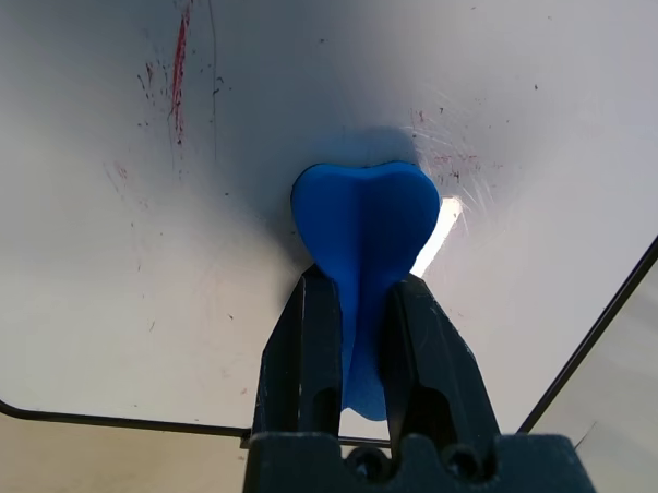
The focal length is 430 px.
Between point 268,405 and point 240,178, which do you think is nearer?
point 268,405

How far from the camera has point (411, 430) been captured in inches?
3.38

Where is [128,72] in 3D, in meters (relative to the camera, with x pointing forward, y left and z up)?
(0.099, 0.047, 0.041)

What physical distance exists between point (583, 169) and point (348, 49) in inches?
2.93

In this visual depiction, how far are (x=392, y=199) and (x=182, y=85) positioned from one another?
0.185 ft

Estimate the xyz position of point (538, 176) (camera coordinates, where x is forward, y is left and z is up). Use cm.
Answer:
(12.1, -5.9, 2.0)

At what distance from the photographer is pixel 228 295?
5.43 inches

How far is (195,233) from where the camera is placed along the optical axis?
12.4 cm

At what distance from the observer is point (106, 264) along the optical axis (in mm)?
128

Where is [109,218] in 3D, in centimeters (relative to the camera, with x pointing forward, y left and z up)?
(12.0, 6.2, 0.8)

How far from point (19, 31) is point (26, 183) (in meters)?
0.04

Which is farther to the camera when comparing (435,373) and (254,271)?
(254,271)

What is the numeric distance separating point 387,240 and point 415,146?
1.09 inches

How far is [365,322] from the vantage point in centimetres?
11.2

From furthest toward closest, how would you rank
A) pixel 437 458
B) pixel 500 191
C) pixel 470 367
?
pixel 500 191 → pixel 470 367 → pixel 437 458

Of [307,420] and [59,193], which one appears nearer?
[307,420]

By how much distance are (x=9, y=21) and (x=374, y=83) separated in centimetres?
8.1

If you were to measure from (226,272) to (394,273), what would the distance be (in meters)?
0.05

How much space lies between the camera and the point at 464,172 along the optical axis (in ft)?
0.39

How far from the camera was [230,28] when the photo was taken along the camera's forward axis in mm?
95

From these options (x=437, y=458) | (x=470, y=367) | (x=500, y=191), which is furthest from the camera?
(x=500, y=191)

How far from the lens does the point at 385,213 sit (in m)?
0.10

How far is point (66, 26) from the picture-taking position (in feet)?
0.30
